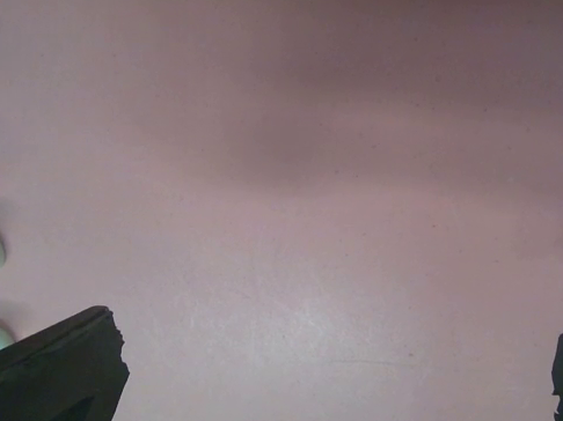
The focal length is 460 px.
Suppose you drive the end effector forward by 2cm. Would you still come up short of the pink tray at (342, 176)? True or false?

true

Given the wrist camera frame, should the end effector be moved up or down to point directly at the pink tray?

From the wrist cam's viewpoint, getting the tool on the pink tray means going up.

